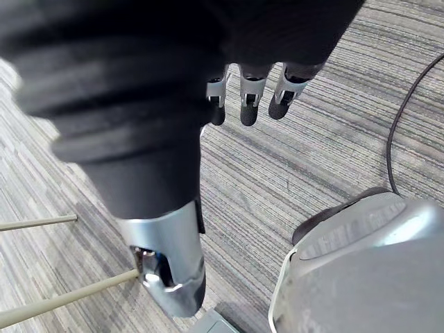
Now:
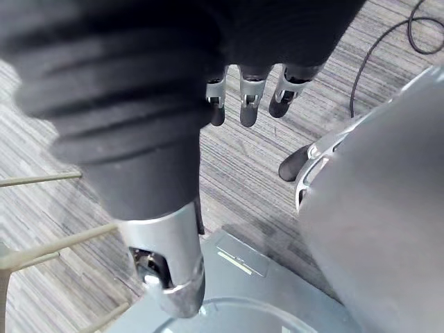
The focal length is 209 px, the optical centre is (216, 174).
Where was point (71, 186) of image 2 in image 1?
[67, 230]
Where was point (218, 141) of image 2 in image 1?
[217, 192]
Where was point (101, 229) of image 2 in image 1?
[67, 297]
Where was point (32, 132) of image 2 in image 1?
[41, 169]
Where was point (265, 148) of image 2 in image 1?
[274, 206]
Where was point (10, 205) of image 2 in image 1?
[16, 240]
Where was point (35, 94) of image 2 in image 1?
on the gripper
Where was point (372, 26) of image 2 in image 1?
[420, 51]
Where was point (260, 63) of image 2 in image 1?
on the gripper
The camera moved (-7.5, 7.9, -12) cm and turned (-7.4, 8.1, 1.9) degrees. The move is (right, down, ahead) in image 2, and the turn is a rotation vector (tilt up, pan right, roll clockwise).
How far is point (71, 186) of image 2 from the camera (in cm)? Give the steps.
Same point in image 1: (67, 230)
Lens distortion: small
Without the rotation = (67, 230) rotated by (7.4, -8.1, -1.9) degrees = (24, 213)
Parallax in x = 24 − 71 = -47 px
Pixels from centre = 24 − 216 = -192 px
Depth = (focal length × move right − pixels from centre × move ahead) ÷ parallax = (209 × (-7.5) − (-192) × (-12)) ÷ (-47) = (-1567.5 − 2304) ÷ (-47) = -3871.5 ÷ (-47) = 82.4 cm
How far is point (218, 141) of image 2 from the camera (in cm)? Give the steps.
Same point in image 1: (217, 192)
Lens distortion: small
Without the rotation = (217, 192) rotated by (7.4, -8.1, -1.9) degrees = (187, 165)
Parallax in x = 187 − 218 = -31 px
Pixels from centre = 187 − 216 = -29 px
Depth = (focal length × move right − pixels from centre × move ahead) ÷ parallax = (209 × (-7.5) − (-29) × (-12)) ÷ (-31) = (-1567.5 − 348) ÷ (-31) = -1915.5 ÷ (-31) = 61.8 cm
